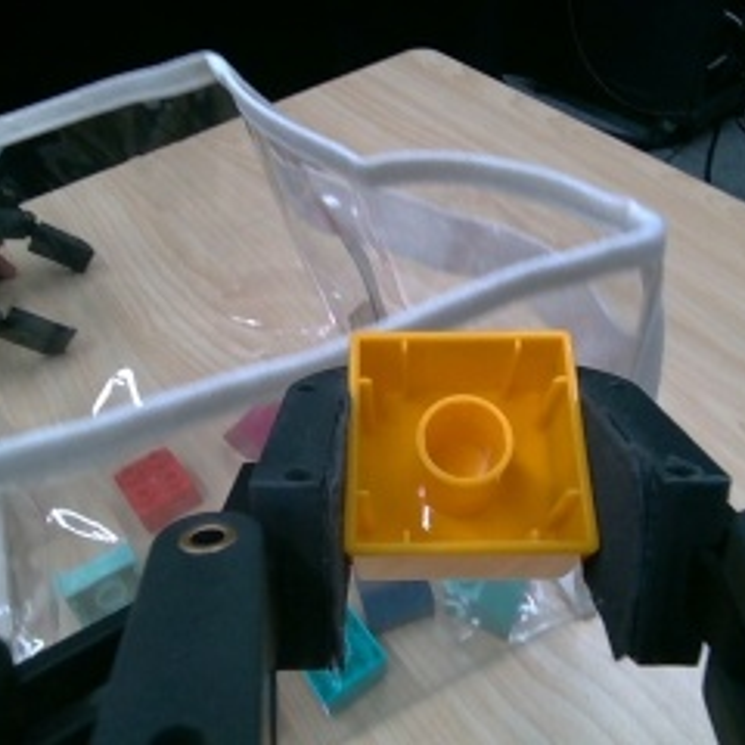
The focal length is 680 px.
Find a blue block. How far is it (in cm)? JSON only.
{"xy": [339, 687], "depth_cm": 27.3}
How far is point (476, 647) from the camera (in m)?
0.301
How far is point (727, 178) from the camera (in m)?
1.575
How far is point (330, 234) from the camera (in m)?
0.279
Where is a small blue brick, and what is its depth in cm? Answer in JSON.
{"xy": [97, 585], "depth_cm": 29.7}
